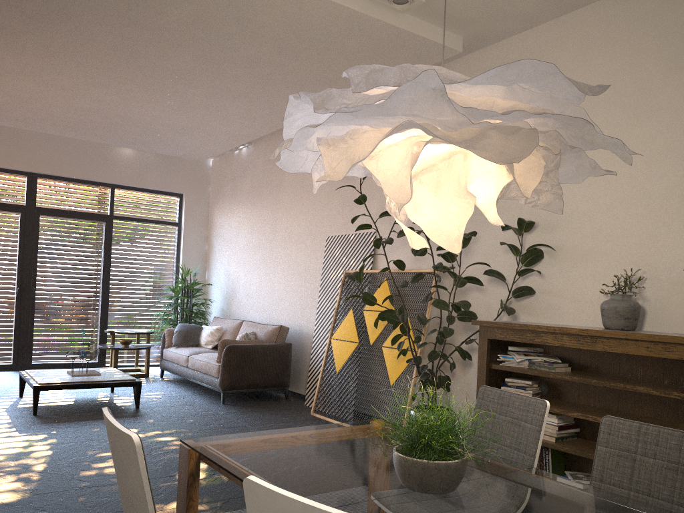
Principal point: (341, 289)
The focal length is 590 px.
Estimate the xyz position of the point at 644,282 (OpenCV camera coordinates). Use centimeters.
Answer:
(202, -5, 394)

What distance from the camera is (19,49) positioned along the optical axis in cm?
540

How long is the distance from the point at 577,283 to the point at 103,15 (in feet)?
13.8

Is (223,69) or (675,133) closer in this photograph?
(675,133)

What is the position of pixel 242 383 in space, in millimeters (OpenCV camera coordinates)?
(-1164, 1104, 6894)

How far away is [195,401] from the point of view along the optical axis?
271 inches

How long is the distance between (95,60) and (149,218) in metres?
4.38

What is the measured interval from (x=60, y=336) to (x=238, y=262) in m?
2.93

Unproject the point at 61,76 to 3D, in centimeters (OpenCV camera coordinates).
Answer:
(-288, -218, 606)

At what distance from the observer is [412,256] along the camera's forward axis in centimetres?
585

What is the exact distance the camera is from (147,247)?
9755 millimetres

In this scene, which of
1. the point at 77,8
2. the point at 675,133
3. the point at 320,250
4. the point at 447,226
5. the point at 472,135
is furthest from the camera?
the point at 320,250

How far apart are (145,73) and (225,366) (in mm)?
3223

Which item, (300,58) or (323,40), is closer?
(323,40)

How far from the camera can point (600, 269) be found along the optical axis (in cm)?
421

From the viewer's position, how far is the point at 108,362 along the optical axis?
9.43 m

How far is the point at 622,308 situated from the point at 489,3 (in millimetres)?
2454

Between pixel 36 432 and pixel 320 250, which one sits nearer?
pixel 36 432

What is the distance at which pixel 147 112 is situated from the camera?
717 centimetres

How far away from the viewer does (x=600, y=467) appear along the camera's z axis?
2.09 meters

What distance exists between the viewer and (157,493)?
12.3 feet

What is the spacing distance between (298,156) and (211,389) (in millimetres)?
6265

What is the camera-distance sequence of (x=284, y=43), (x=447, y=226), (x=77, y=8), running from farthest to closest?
(x=284, y=43), (x=77, y=8), (x=447, y=226)
